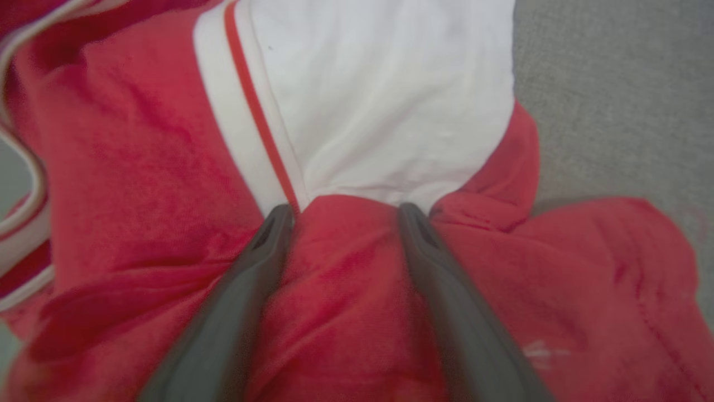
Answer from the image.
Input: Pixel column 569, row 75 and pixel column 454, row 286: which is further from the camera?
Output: The more distant is pixel column 569, row 75.
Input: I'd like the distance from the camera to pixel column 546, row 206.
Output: That's 0.094 m.
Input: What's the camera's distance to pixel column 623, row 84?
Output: Somewhere near 0.097 m.
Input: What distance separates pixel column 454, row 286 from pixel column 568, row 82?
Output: Best guess: 0.090 m.
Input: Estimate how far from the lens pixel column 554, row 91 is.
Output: I'd estimate 0.099 m.
